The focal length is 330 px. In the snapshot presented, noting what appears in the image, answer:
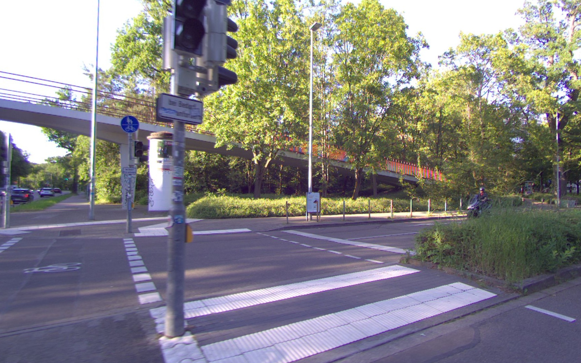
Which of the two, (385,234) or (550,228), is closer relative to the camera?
(550,228)

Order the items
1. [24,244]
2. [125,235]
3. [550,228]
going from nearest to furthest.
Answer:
[550,228]
[24,244]
[125,235]

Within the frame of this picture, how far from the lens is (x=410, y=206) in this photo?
21.9m

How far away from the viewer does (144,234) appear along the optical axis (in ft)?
35.6

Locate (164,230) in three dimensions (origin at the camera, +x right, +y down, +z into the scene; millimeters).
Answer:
(-4362, 1623, 11833)

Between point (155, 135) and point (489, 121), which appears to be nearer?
point (155, 135)

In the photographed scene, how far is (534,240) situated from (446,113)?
3908 centimetres

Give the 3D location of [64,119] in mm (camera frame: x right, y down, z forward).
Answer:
(-12463, -3281, 18985)

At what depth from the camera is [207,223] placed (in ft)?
43.2

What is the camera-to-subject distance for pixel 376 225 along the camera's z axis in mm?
13808

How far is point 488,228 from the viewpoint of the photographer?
211 inches

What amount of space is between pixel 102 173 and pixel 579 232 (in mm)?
32848

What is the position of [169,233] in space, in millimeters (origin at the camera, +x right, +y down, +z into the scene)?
(-3897, 1623, 10941)

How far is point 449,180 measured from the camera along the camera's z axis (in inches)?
1025

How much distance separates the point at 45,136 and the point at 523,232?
80.1m

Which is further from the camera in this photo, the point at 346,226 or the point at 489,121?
the point at 489,121

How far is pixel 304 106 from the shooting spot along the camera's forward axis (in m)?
17.8

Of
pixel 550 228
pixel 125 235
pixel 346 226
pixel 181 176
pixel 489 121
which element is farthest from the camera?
pixel 181 176

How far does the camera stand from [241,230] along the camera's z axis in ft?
39.2

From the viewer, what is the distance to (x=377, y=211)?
19341mm

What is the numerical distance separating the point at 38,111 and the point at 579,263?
22.4 m

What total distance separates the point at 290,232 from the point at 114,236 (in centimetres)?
547

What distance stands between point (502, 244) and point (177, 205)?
17.2m
